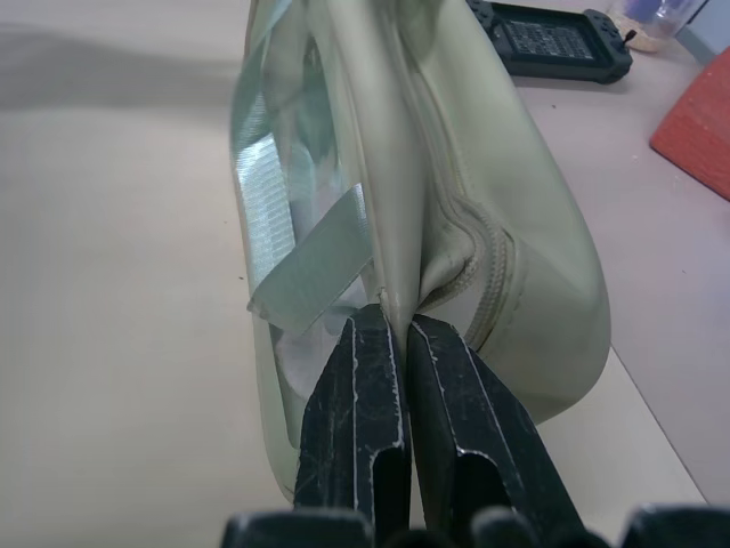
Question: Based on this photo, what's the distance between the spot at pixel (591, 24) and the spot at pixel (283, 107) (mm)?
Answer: 469 mm.

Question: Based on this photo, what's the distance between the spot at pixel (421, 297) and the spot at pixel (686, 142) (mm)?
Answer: 478 mm.

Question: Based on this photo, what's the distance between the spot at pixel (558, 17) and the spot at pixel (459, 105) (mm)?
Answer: 462 mm.

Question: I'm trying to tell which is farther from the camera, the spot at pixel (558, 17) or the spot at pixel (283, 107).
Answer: The spot at pixel (558, 17).

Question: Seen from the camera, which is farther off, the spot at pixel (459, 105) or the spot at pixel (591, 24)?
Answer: The spot at pixel (591, 24).

